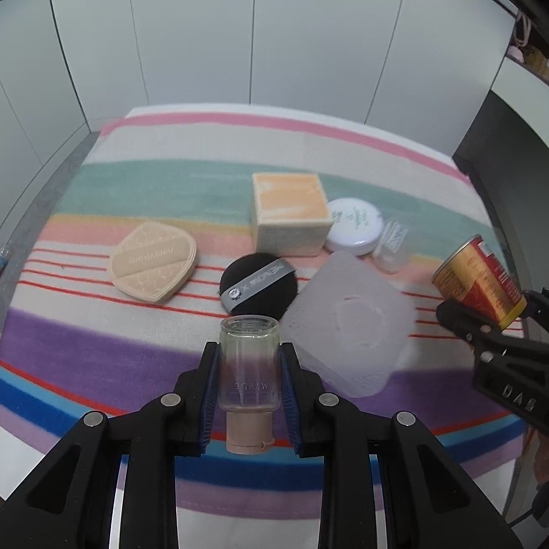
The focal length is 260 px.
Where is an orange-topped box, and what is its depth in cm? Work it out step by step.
Pixel: (291, 213)
Endpoints: (252, 214), (330, 215)
Apparent size = sqrt((330 - 252)**2 + (215 - 214)**2) = 78 px
Actual size ~ 5.3 cm
Distance = focal length * actual size / apparent size = 260 * 5.3 / 78 = 17.7 cm
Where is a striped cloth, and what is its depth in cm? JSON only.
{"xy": [185, 169], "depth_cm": 24.4}
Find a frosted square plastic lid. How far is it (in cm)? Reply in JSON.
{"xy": [349, 323], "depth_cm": 15.5}
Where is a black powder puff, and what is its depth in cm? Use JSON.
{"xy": [259, 284], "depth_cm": 17.5}
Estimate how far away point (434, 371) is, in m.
0.162
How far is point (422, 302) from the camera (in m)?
0.188
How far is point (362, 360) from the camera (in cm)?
14.5
